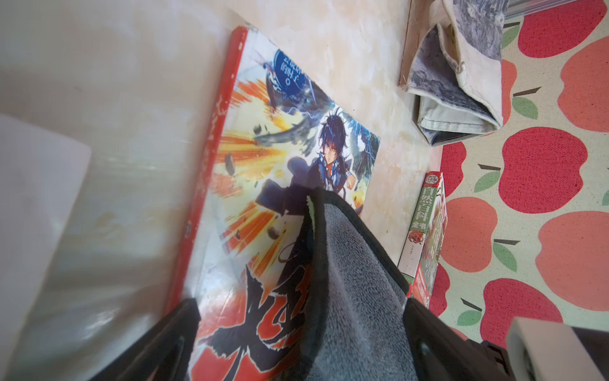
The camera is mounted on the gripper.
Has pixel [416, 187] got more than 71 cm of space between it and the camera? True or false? False
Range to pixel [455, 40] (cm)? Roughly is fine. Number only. 26
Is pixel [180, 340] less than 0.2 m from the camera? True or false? True
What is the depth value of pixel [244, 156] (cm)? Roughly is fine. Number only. 11
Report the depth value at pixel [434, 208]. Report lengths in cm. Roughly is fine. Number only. 42
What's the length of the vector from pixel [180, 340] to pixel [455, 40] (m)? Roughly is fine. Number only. 0.36
